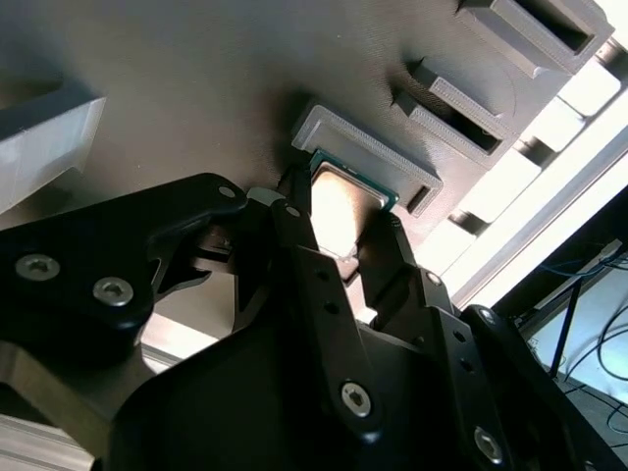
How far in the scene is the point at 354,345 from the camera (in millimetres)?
75

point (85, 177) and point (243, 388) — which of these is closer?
point (243, 388)

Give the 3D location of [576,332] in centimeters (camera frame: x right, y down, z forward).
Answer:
(80.2, 30.1, 116.9)

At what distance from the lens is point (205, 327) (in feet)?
0.672

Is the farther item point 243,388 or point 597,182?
point 597,182

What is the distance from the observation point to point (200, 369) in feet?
0.212

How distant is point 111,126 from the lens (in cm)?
14.9

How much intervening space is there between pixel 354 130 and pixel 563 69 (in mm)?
65

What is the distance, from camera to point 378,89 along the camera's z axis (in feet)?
0.461

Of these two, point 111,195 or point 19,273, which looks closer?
point 19,273

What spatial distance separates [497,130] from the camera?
12.4cm

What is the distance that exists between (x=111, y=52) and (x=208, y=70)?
0.112ft

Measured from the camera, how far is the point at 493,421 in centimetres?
7.3

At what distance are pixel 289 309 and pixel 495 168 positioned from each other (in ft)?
0.402

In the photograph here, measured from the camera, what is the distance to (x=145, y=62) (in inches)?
5.38

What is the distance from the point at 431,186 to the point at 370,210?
24 millimetres

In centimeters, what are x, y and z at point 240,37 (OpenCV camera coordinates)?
(-2.5, -6.7, 13.2)
